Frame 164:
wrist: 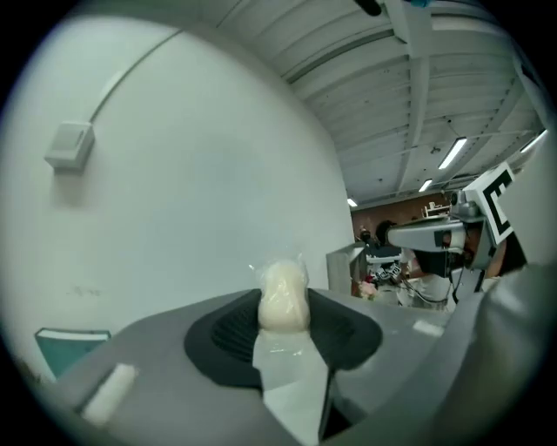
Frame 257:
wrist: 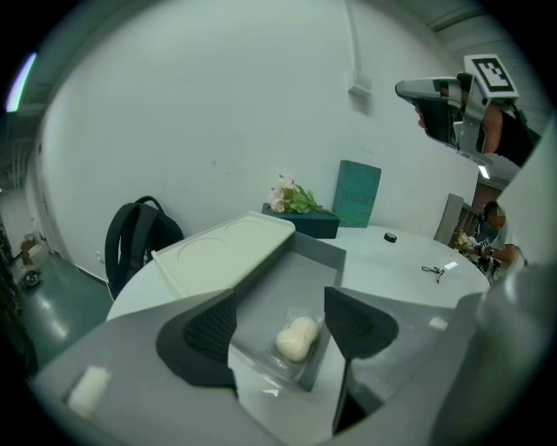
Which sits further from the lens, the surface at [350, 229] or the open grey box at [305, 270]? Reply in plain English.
It's the surface at [350, 229].
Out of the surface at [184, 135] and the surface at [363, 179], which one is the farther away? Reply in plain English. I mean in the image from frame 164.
I'd go with the surface at [363, 179].
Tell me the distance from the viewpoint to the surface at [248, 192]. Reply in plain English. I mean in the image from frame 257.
Looks like 18.5 inches.
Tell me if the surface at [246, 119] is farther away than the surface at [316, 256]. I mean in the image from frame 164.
no
